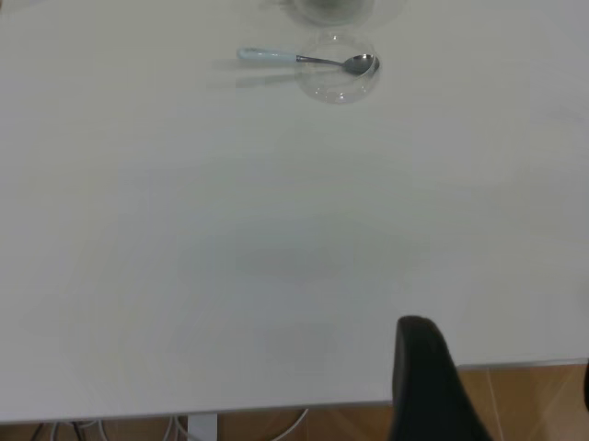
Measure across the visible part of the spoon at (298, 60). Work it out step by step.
Actual span ≈ 14.9 cm
Edges: (237, 57), (379, 65)
Apparent span = √((379 - 237)² + (65 - 57)²) = 142 px
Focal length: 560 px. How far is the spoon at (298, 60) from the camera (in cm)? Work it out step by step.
Depth = focal length · actual span / apparent span = 560 · 14.9 / 142 = 58.8 cm
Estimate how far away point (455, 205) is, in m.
0.519
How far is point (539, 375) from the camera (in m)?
1.289
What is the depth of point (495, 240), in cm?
50.4
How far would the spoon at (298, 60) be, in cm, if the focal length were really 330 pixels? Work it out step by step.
Depth = focal length · actual span / apparent span = 330 · 14.9 / 142 = 34.6 cm
